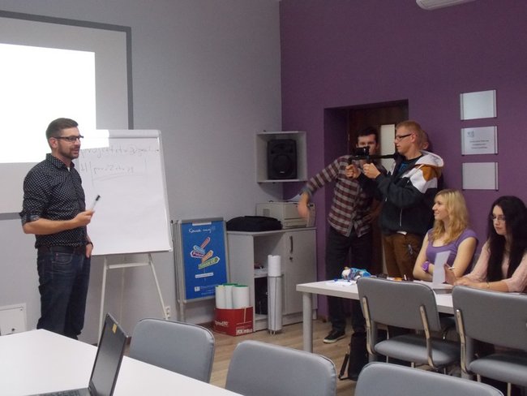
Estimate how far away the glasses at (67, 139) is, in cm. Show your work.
Edge pixels: (55, 138), (83, 136)
Physical span: about 17.2 cm
Span in pixels = sqrt((83 - 55)^2 + (138 - 136)^2) = 28 px
Focal length: about 700 px
Distance = focal length * physical span / span in pixels = 700 * 17.2 / 28 = 430.0 cm
